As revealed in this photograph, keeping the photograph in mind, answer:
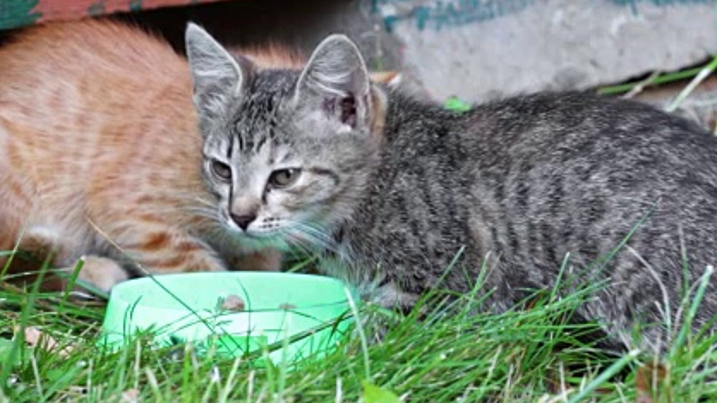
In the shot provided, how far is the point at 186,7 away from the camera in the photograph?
5222 millimetres

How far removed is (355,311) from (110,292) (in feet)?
3.02

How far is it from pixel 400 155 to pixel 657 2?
1694 millimetres

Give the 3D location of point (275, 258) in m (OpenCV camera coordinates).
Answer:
(-0.25, 0.17, 4.10)

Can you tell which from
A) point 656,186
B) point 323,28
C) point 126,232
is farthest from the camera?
point 323,28

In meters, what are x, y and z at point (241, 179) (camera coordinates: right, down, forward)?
(-0.32, -0.06, 3.64)

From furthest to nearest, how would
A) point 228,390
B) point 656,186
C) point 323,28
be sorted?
point 323,28
point 656,186
point 228,390

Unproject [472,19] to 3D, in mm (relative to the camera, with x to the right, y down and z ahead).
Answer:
(397, -632, 4683)

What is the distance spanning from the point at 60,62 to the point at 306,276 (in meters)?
1.16

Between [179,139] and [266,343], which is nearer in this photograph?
[266,343]

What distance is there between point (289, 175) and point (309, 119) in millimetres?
164

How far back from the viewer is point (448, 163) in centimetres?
363

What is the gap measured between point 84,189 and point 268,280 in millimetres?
750

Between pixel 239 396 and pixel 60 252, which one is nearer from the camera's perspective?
pixel 239 396

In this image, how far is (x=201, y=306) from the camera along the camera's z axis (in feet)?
11.7

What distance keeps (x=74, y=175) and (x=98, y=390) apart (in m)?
1.38

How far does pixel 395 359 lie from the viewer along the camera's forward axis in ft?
9.96

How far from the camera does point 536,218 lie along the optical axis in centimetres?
346

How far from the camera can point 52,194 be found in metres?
4.02

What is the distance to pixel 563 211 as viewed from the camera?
3.43 m

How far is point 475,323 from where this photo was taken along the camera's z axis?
3262mm

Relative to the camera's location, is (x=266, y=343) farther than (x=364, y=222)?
No

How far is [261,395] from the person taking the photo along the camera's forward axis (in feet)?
9.02
